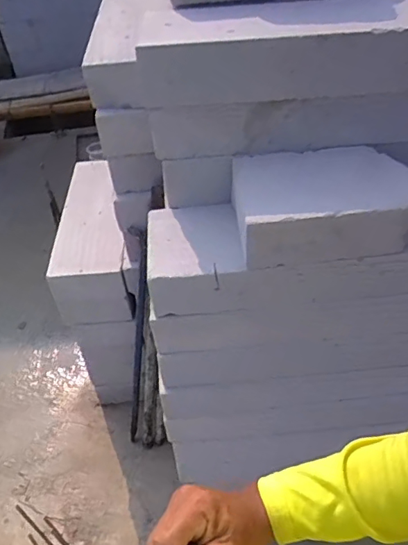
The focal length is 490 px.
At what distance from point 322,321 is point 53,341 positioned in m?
1.449

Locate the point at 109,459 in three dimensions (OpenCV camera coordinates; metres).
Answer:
(-0.303, 0.604, 1.573)

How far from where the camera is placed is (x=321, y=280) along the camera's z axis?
0.840 m

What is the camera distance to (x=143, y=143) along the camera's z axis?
1.140 m

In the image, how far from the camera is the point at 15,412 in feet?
5.697

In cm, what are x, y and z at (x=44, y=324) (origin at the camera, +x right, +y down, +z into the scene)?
(-67.2, 22.0, 208.7)

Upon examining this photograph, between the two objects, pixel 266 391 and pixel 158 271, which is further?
pixel 266 391

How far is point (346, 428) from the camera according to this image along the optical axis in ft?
3.730

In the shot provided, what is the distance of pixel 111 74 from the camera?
3.377ft

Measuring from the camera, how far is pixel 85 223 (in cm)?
150.0

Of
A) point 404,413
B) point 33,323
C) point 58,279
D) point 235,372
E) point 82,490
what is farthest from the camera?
point 33,323

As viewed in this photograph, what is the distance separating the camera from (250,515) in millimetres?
404

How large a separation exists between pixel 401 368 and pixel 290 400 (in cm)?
24.2

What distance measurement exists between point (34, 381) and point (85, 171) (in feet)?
2.559

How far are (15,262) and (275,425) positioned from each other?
1.556 meters

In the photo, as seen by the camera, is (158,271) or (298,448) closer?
(158,271)

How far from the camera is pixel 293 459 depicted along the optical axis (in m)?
1.181

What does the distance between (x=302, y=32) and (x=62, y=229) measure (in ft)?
3.092

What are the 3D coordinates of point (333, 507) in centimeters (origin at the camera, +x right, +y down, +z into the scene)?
(11.3, 20.5, 41.9)

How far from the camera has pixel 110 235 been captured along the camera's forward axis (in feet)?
4.738

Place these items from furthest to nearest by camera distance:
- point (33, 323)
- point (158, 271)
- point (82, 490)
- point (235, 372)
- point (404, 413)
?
point (33, 323) > point (82, 490) > point (404, 413) > point (235, 372) > point (158, 271)

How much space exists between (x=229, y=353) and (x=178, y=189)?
331mm

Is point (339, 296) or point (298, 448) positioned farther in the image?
point (298, 448)
